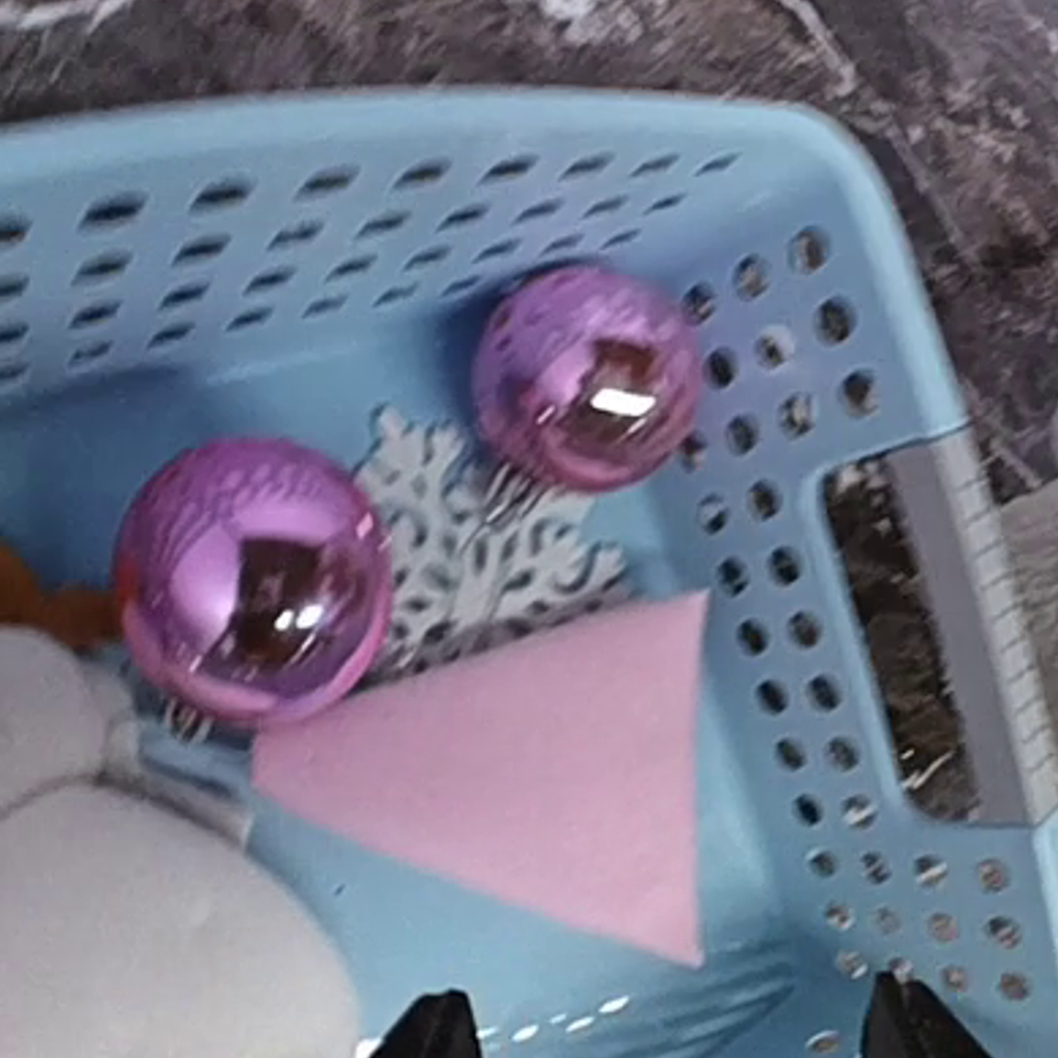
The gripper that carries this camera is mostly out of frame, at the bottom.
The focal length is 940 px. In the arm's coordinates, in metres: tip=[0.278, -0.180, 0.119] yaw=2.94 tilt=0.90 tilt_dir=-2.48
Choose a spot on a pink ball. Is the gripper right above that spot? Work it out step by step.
Pink ball: pixel (254, 556)
Where the gripper would land: (361, 909)
Error right in the picture ≈ -0.032 m
Error up in the picture ≈ 0.060 m
Picture right, in the arm's axes = (cos(yaw), sin(yaw)) = (cos(2.94), sin(2.94)) = (-0.980, 0.200)
Picture up, in the arm's axes = (-sin(yaw), cos(yaw)) = (-0.200, -0.980)
Move = error right · picture right + error up · picture up = -0.032 · (-0.980, 0.200) + 0.060 · (-0.200, -0.980) = (0.019, -0.065) m
Goal = tip + move = (0.278, -0.180) + (0.019, -0.065) = (0.297, -0.245) m
Distance to move = √(0.019² + (-0.065)²) = 0.068 m
Lined up (within 0.02 m)? 0.068 ≥ 0.02, so no
